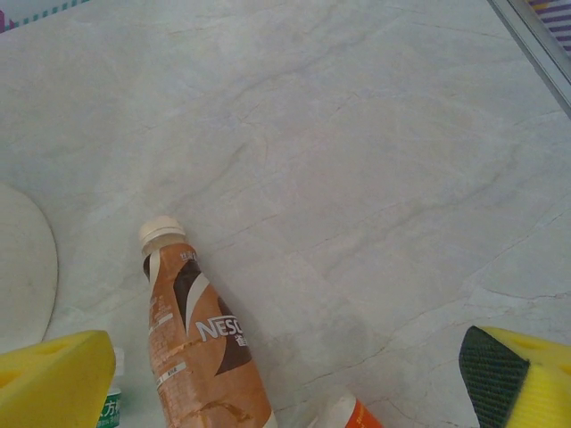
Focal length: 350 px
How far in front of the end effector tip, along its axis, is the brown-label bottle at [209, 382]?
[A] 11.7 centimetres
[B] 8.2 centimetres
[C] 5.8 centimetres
C
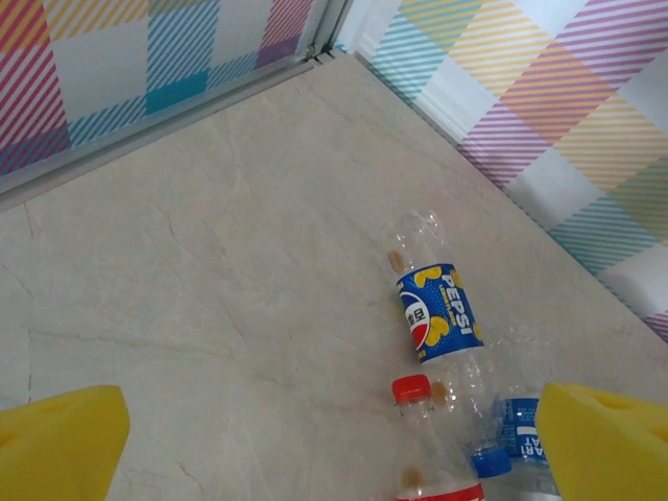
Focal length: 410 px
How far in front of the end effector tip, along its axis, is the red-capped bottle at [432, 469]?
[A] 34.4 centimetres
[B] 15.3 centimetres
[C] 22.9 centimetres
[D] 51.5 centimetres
B
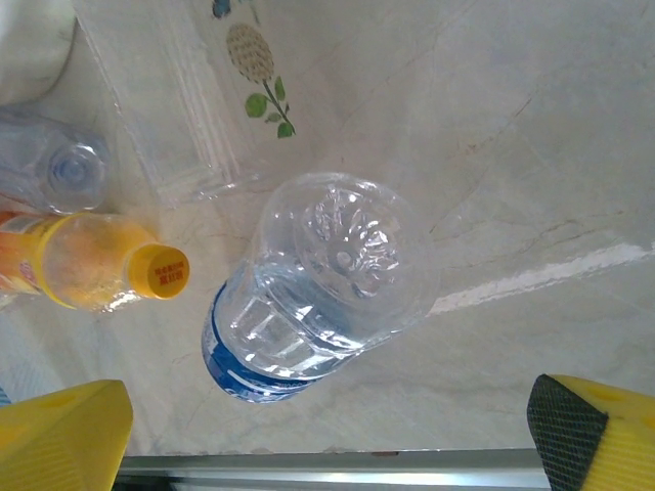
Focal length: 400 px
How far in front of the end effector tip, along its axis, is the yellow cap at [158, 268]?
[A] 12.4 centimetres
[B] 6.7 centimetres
A
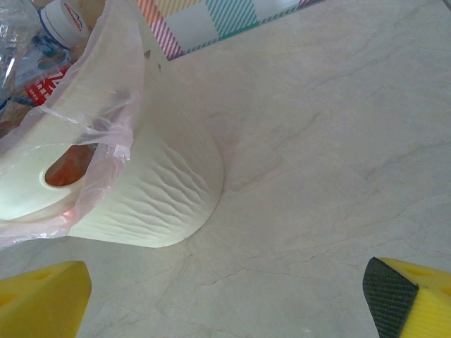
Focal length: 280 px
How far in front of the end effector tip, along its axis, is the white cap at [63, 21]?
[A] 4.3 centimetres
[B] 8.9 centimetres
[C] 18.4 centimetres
C
